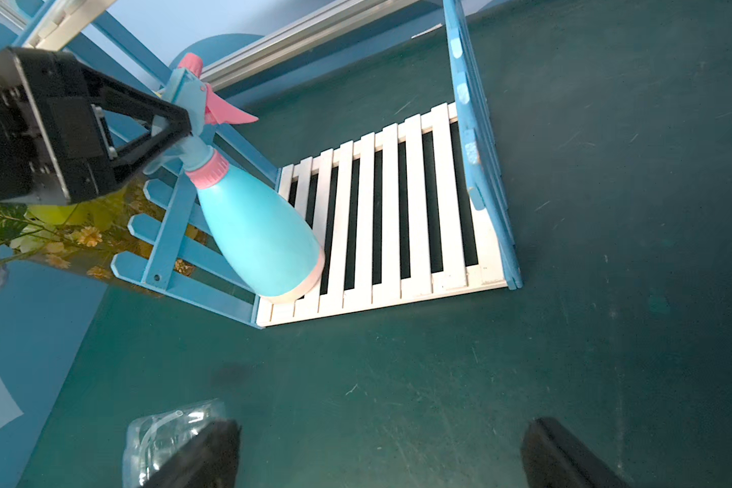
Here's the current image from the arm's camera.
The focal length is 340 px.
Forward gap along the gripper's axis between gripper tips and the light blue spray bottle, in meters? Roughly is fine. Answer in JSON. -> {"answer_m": 0.22}
